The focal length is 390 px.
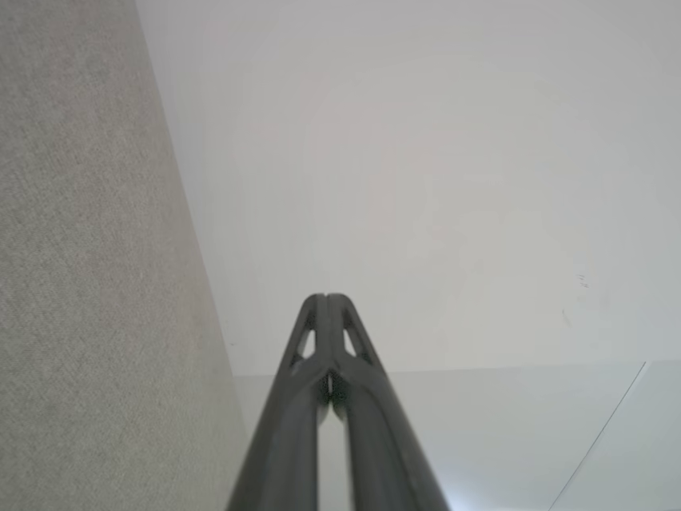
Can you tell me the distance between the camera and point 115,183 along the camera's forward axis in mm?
262

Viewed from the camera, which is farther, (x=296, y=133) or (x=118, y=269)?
(x=296, y=133)

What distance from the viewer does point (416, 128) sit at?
53.6 centimetres

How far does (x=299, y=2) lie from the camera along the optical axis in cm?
45.8

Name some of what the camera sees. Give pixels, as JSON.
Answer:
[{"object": "panel", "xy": [457, 490]}]

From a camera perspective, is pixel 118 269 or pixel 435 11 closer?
pixel 118 269

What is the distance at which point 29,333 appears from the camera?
0.18 meters

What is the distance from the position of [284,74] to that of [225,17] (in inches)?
3.79

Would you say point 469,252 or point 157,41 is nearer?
point 157,41

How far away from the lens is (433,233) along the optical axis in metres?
0.63

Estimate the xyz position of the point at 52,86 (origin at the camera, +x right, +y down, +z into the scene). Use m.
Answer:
(-0.158, -0.093, 0.202)

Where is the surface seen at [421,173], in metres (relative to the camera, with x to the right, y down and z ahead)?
(0.117, -0.120, 0.574)

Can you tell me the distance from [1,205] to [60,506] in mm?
161

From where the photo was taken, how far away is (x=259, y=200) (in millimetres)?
614

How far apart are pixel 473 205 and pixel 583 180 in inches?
6.03

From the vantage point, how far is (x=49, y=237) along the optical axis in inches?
7.71

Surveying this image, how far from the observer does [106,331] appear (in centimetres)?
24.3

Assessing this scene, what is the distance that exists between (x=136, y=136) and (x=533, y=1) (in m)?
0.45
